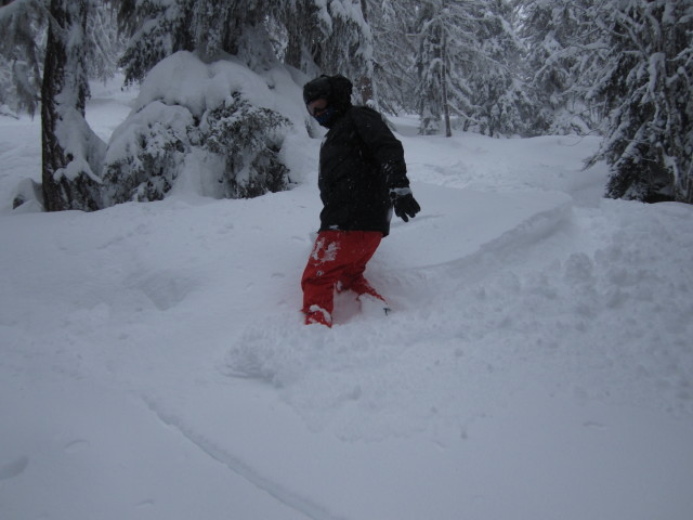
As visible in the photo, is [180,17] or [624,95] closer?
[180,17]

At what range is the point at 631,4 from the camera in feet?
25.7

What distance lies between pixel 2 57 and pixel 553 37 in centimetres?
2127

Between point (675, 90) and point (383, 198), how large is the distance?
8040 mm

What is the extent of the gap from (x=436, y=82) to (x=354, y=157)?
17.3 metres

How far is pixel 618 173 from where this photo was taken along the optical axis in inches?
365

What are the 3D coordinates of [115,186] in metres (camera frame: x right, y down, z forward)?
(-3.19, -1.01, 5.82)

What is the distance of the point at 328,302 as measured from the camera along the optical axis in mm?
3012

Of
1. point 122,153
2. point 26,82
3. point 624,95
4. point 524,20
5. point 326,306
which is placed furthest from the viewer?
point 524,20

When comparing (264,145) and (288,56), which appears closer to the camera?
(264,145)

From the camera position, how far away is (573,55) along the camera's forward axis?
10.0 meters

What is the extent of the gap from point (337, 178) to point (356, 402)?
1.66m

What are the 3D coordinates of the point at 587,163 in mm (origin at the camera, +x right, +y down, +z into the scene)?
(5872, -2362, 10281)

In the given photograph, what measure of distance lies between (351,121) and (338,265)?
3.46 ft

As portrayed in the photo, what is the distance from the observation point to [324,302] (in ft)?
9.82

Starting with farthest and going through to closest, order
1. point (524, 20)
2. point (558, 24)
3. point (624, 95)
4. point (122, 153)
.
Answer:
point (524, 20), point (558, 24), point (624, 95), point (122, 153)

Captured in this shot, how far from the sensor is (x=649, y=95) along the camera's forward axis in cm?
800

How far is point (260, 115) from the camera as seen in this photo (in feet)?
18.0

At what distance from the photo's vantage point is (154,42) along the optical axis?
657 cm

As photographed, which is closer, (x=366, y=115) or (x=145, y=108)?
(x=366, y=115)

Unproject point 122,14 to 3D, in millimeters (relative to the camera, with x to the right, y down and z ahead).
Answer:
(-3806, -4174, 7180)

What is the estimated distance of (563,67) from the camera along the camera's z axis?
19016 millimetres

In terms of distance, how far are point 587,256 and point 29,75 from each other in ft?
29.6
